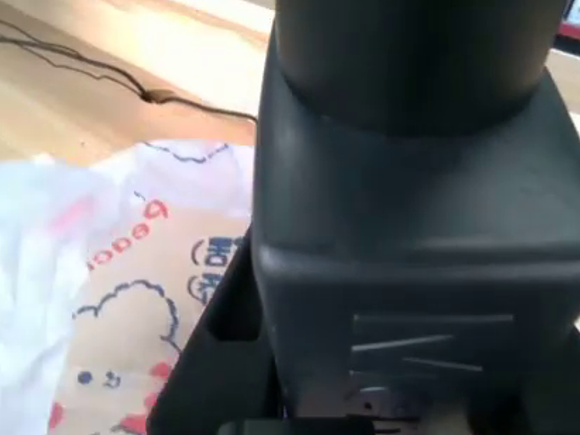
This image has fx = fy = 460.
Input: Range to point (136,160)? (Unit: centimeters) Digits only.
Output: 23.8
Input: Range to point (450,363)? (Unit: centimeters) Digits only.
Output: 6.1
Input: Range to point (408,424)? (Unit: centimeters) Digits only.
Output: 8.0
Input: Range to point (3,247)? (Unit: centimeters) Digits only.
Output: 17.0
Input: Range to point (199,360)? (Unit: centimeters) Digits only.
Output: 7.9
